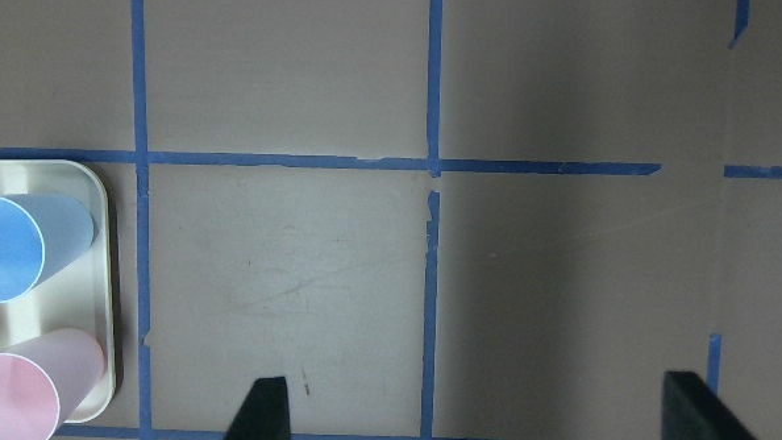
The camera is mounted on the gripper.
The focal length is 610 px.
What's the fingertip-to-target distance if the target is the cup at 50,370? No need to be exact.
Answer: 40 cm
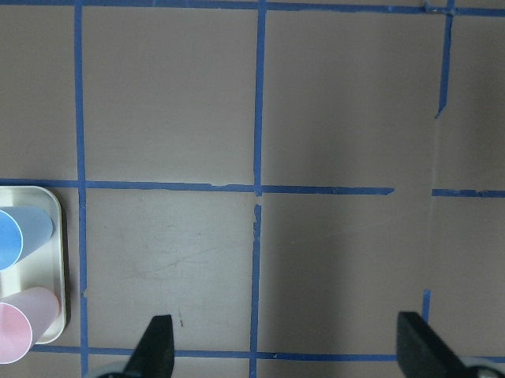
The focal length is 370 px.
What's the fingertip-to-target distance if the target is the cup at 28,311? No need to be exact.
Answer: 41 cm
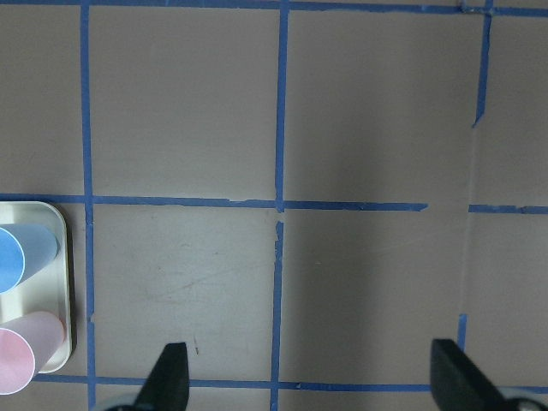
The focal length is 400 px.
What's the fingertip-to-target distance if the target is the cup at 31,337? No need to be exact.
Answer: 41 cm
